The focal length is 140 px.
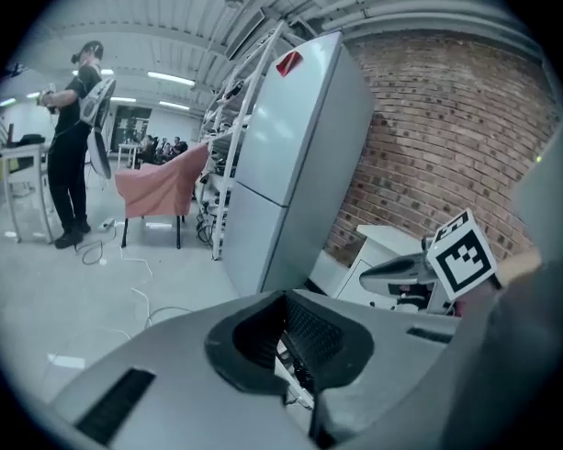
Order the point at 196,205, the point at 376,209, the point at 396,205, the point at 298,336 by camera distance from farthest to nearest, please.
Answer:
the point at 196,205 > the point at 376,209 > the point at 396,205 > the point at 298,336

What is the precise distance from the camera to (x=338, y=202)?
851 millimetres

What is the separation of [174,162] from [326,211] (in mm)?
1085

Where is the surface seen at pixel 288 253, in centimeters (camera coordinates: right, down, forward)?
(4.0, 15.7, 74.3)

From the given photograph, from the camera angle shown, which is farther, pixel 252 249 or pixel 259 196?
pixel 252 249

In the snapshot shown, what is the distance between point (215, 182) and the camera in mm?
1121

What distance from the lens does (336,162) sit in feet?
2.106

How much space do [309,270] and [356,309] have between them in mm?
1062

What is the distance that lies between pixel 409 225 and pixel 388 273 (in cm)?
74.6

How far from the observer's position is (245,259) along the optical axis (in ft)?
2.522

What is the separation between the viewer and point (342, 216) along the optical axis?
972 mm

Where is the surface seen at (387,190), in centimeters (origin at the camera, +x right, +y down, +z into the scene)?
(65.6, -21.2, 73.0)

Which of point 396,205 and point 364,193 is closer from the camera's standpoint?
point 396,205

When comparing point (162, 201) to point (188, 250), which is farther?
point (188, 250)

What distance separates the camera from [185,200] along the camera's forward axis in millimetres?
1030

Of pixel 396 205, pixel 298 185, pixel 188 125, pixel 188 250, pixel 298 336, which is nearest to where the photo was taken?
pixel 298 336

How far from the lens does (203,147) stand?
855 millimetres

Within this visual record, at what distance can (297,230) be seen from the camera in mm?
690

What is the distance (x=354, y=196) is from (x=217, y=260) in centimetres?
119.6

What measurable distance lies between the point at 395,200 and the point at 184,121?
6.642 metres

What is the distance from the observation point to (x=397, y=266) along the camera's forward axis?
0.561ft

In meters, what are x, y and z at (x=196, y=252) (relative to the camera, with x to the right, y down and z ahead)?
(-0.757, 0.243, 1.108)

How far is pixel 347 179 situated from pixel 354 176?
14.3 centimetres
